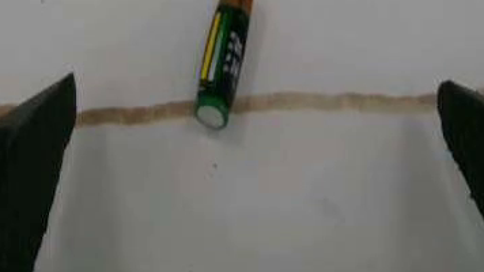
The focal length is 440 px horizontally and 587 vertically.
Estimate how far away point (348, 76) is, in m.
0.134
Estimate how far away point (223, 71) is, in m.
0.124
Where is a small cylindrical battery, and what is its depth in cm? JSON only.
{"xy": [226, 48], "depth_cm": 12.7}
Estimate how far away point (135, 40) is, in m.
0.142
